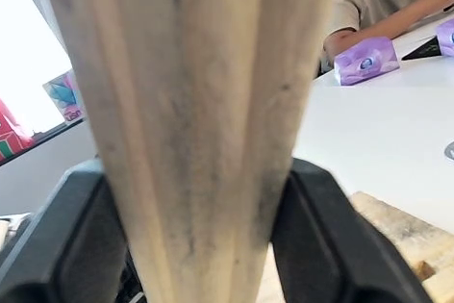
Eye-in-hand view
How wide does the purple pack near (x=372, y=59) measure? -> 8.3 centimetres
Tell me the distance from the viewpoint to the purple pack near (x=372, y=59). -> 63.2 centimetres
